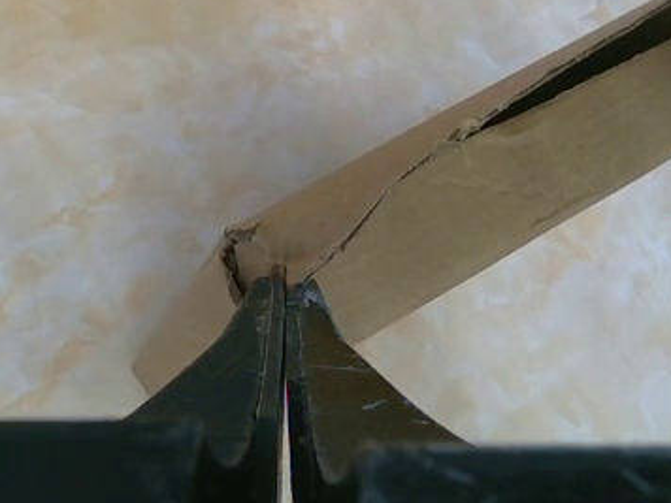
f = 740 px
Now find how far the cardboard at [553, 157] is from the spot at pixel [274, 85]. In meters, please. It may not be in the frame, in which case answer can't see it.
0.165
